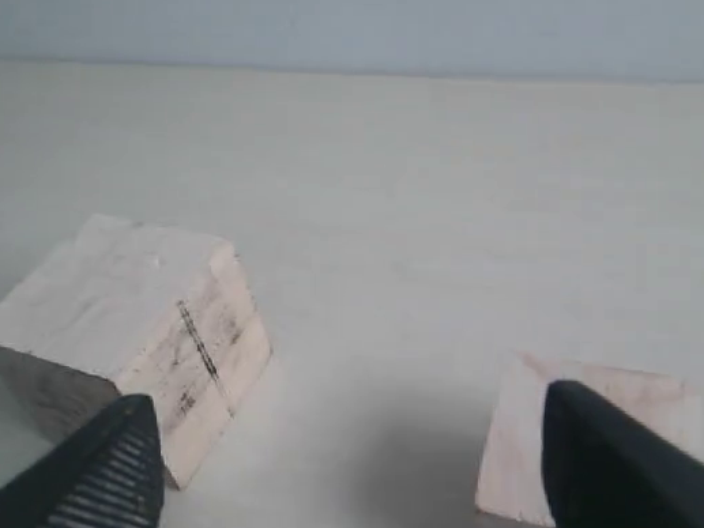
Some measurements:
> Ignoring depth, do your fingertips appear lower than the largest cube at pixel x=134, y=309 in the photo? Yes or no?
Yes.
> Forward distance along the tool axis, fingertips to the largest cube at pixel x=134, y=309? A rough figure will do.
Approximately 14 cm.
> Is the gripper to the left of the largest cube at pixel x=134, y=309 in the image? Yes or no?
No
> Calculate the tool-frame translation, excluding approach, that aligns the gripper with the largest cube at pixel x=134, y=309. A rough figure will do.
Left 8 cm, then down 4 cm.
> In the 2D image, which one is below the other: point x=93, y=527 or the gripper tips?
Point x=93, y=527.
